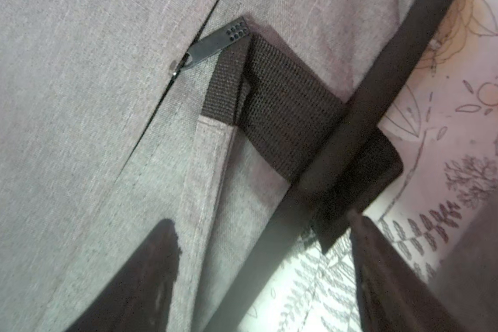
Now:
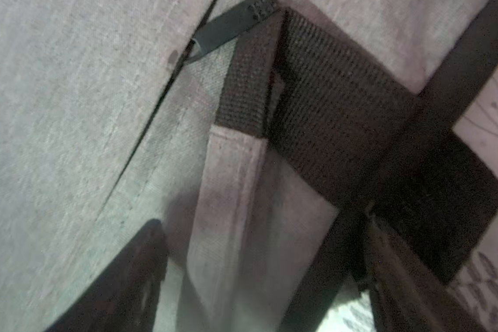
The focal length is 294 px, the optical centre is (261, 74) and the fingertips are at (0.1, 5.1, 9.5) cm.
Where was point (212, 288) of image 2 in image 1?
[195, 232]
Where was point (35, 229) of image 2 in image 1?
[71, 188]
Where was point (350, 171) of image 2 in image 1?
[296, 153]
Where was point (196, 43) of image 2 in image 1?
[190, 55]
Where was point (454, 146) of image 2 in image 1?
[375, 142]
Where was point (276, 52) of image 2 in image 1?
[245, 64]
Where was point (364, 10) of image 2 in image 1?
[306, 37]
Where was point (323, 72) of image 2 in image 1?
[278, 80]
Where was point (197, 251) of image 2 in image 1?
[185, 205]
